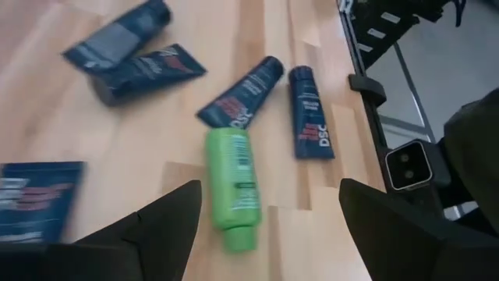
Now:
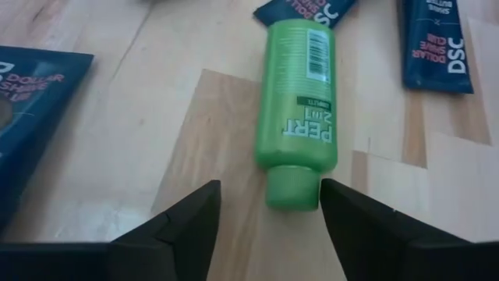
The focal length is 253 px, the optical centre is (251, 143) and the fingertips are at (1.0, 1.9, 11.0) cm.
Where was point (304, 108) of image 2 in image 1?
[239, 190]
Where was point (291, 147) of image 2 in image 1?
[236, 216]
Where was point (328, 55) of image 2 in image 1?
[248, 152]
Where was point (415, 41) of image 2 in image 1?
[300, 129]
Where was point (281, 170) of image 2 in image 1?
[231, 231]
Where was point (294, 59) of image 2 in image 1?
[228, 158]
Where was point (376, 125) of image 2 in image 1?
[281, 186]
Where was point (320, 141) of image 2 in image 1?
[251, 209]
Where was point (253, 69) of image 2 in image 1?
[200, 157]
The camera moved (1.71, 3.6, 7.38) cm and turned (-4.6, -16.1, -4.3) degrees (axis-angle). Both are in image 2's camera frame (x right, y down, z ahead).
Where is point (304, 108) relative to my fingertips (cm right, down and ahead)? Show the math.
Same point in image 1: (239, 190)
Lens distortion: small
With the camera's turn undone = (239, 190) rotated by (4.6, 16.1, 4.3) degrees = (308, 172)
Disparity in y = 172 - 108 = 64 px
Pixels from centre = 172 - 143 = 29 px
Depth = (focal length × move down - pixels from centre × move ahead) / disparity = (253 × 3.6 - 29 × 7.38) / 64 = (910.8 - 214.02) / 64 = 696.78 / 64 = 10.9 cm
Right of the camera = (x - centre x) × depth / focal length = (304 - 251) × 10.9 / 253 = 2.3 cm
Down from the camera = (y - centre y) × depth / focal length = (108 - 143) × 10.9 / 253 = -1.5 cm
From the fingertips = (right, down, depth) - fingertips = (2.3, -1.5, 10.9) - (1.0, 1.9, 11.0) = (1.3, -3.4, -0.1) cm
If I closed now, would that point be between the fingertips? no
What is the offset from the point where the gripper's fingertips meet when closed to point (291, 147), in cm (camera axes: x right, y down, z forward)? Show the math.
Same point in image 1: (236, 216)
Lens distortion: small
With the camera's turn undone = (236, 216) rotated by (4.6, 16.1, 4.3) degrees = (303, 197)
Disparity in y = 197 - 147 = 50 px
Pixels from centre = 197 - 143 = 54 px
Depth = (focal length × move down - pixels from centre × move ahead) / disparity = (253 × 3.6 - 54 × 7.38) / 50 = (910.8 - 398.52) / 50 = 512.28 / 50 = 10.2 cm
Right of the camera = (x - centre x) × depth / focal length = (291 - 251) × 10.2 / 253 = 1.6 cm
Down from the camera = (y - centre y) × depth / focal length = (147 - 143) × 10.2 / 253 = 0.2 cm
From the fingertips = (right, down, depth) - fingertips = (1.6, 0.2, 10.2) - (1.0, 1.9, 11.0) = (0.6, -1.7, -0.8) cm
If I closed now, would that point be between the fingertips? no
